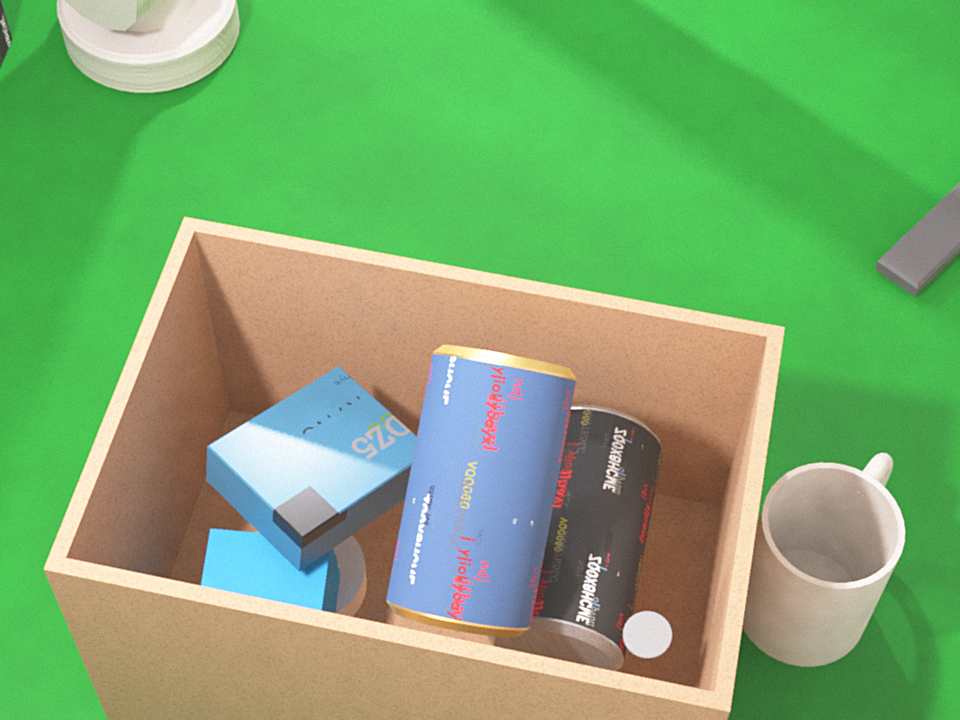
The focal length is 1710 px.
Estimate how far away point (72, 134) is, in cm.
110.4
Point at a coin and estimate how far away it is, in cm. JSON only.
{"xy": [647, 635], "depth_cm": 79.8}
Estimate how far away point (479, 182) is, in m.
1.088
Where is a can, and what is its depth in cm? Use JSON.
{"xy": [594, 540], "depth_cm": 80.6}
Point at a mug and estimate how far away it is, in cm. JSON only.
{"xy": [823, 544], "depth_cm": 93.1}
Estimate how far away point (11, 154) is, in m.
1.094
